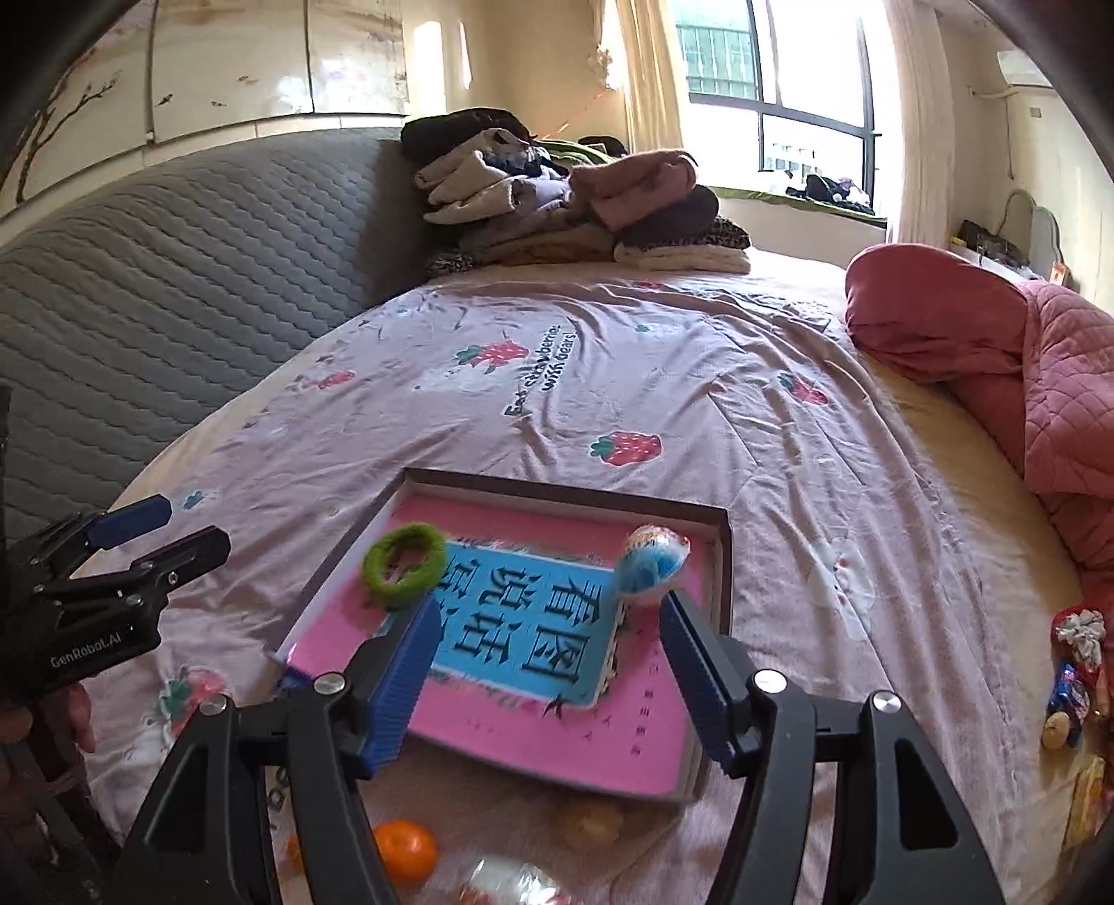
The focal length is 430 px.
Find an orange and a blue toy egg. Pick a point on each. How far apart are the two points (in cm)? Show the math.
Orange: pixel (392, 834), depth ≈ 15.9 cm
Blue toy egg: pixel (655, 554), depth ≈ 26.1 cm
Difference across the image ≈ 20.7 cm
Depth difference = 26.1 − 15.9 = 10.2 cm
Distance = √(difference across the image² + depth difference²) = √(20.7² + 10.2²) = 23.1 cm
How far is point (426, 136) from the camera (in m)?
1.012
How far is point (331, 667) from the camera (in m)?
0.266
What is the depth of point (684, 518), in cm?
33.8
